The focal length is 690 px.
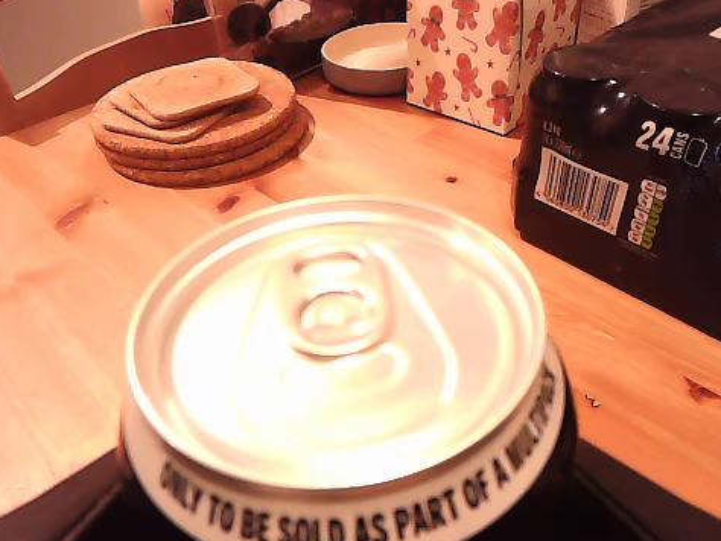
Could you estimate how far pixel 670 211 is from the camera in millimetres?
379

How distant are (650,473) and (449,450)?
29.5 cm

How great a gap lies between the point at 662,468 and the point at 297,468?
0.305 meters

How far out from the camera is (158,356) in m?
0.085

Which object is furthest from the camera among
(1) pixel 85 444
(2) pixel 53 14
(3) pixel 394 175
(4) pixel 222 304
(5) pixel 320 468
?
(2) pixel 53 14

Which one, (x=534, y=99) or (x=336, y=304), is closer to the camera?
(x=336, y=304)

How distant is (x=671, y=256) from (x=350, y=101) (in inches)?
14.61

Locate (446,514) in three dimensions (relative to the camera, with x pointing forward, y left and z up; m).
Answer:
(0.072, -0.009, -0.026)

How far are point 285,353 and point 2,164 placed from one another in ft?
2.067

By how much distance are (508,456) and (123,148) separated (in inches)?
21.58

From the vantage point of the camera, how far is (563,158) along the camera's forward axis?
418 mm

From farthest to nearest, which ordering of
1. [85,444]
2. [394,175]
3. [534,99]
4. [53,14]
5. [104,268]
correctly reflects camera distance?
[53,14] > [394,175] > [104,268] > [534,99] > [85,444]

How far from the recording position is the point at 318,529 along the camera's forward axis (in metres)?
0.071

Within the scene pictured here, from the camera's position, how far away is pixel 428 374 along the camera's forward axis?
0.257 feet

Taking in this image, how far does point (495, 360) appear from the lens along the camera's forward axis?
8.0 centimetres

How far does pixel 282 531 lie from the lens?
72 mm

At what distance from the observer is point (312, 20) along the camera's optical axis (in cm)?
73.1

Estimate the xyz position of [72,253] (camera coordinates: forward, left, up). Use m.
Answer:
(0.500, 0.210, 0.013)

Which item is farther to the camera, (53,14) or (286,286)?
(53,14)

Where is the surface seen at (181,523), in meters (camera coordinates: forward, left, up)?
(0.078, 0.020, -0.029)

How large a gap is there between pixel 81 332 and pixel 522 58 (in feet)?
1.278

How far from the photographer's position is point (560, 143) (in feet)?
1.365

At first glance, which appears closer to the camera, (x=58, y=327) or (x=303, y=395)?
(x=303, y=395)
